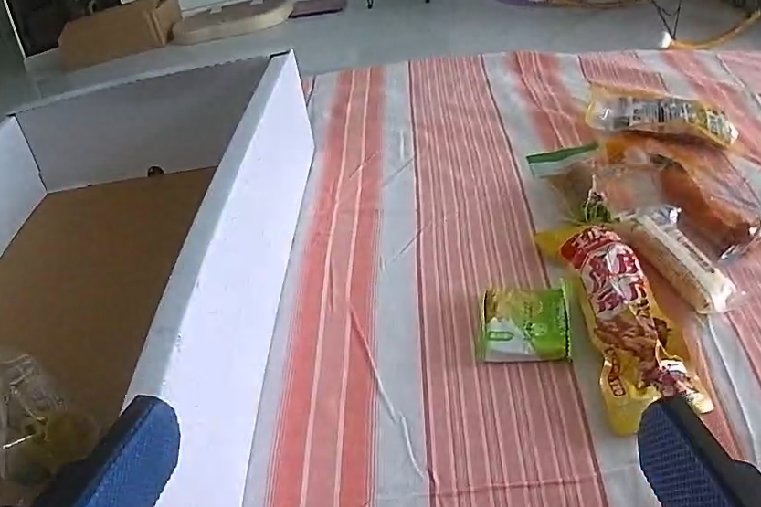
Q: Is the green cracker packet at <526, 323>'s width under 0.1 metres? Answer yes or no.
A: Yes
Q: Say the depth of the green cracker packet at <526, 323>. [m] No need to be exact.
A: 0.31
